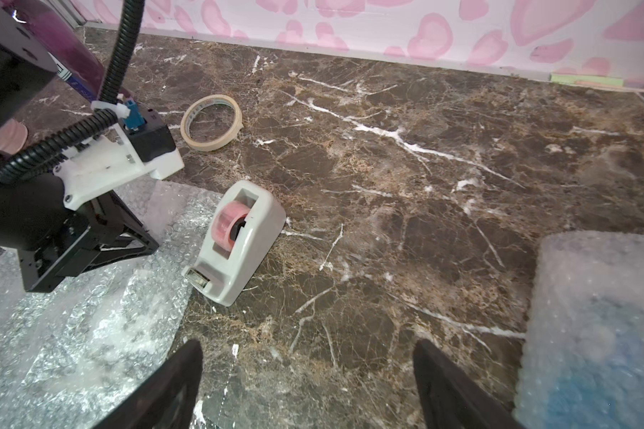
### How much must you move, and which ways, to put your fingers on the pale tape roll at (211, 122)?
Options: right: 5.7 inches, down: 1.7 inches, forward: 12.6 inches | left: 5.7 inches, down: 1.7 inches, forward: 12.6 inches | left: 5.7 inches, up: 1.7 inches, forward: 12.6 inches | right: 5.7 inches, up: 1.7 inches, forward: 12.6 inches
left: 5.7 inches, up: 1.7 inches, forward: 12.6 inches

### How far to the side of the end effector does the grey tape dispenser at (239, 237) lie?
Options: left: 2.6 inches | right: 2.6 inches
left: 2.6 inches

### What advance is still needed to bring the fingertips level with the grey tape dispenser at (239, 237)?
Options: 3.0 inches | 10.1 inches | 5.5 inches
5.5 inches

